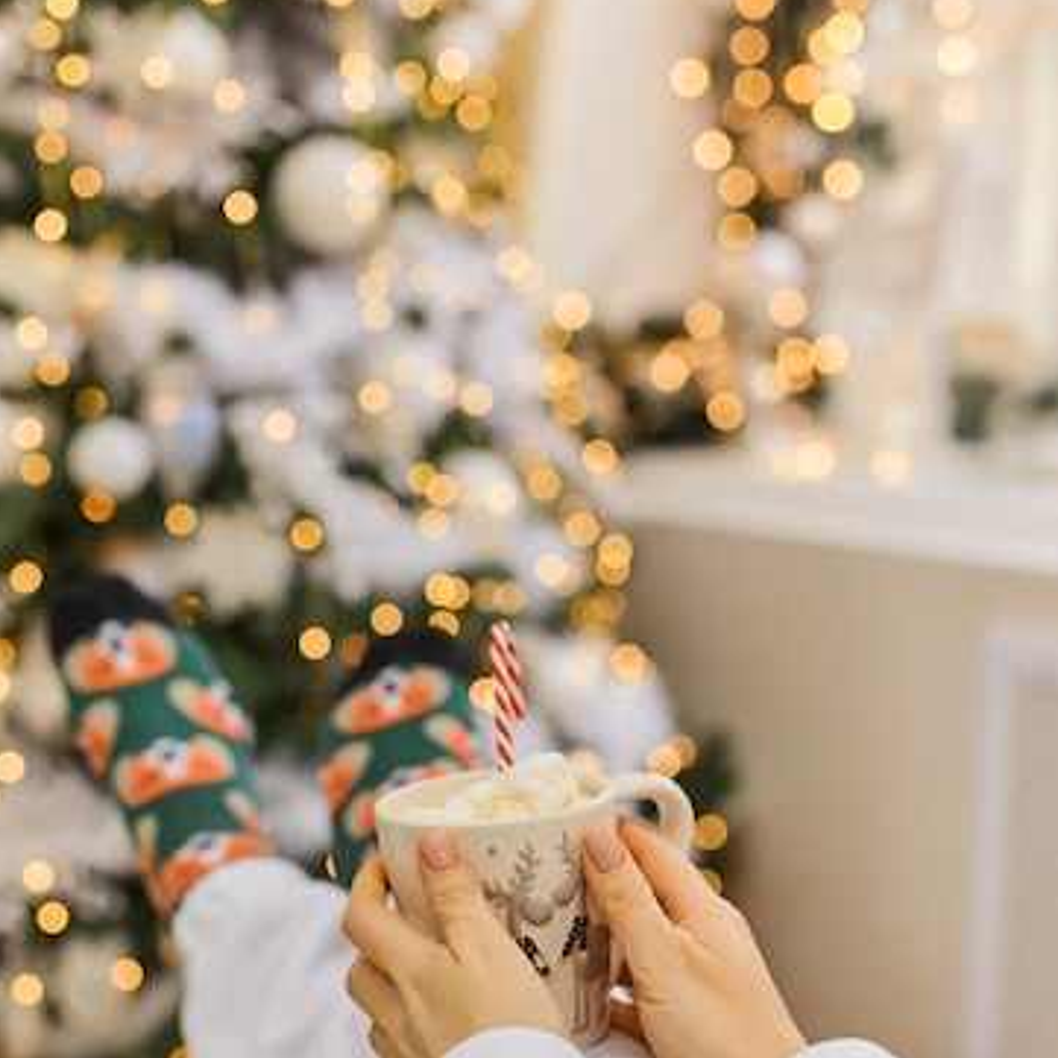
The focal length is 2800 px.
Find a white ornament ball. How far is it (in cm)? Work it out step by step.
Pixel: (329, 194)
Edge pixels: (306, 139), (353, 253)
Size in pixels = sqrt((353 - 306)^2 + (253 - 139)^2) = 123 px
True size ≈ 10.0 cm
Distance from the camera = focal length * true size / size in pixels = 2800 * 10.0 / 123 = 227.6 cm
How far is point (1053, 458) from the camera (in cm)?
243.0
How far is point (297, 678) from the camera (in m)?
2.301
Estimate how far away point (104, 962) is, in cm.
227.1
